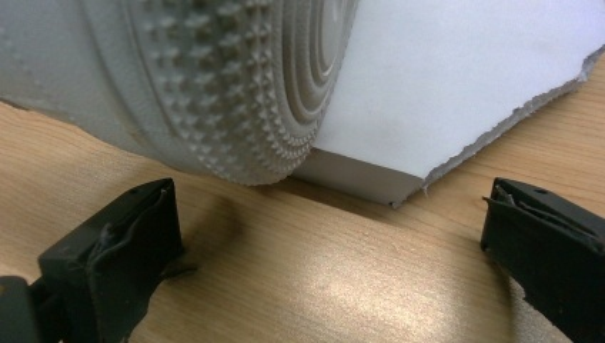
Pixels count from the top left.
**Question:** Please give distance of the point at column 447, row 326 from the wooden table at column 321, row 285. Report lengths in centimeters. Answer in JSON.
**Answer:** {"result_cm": 3.7}

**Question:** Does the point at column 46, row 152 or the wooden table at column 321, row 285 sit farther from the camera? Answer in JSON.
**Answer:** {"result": "point at column 46, row 152"}

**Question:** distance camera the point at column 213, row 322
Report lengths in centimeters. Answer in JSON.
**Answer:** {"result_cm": 8.8}

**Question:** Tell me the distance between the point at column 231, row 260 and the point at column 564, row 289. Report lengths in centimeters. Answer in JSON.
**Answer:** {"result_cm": 8.3}

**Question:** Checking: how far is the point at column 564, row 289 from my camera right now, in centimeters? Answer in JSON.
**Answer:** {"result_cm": 6.2}

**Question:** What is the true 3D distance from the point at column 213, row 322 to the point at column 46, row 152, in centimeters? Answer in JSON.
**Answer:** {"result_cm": 10.0}

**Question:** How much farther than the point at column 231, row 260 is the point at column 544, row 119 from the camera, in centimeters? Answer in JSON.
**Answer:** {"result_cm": 3.4}

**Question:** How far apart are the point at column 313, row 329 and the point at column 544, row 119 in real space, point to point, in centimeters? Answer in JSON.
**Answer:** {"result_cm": 12.9}

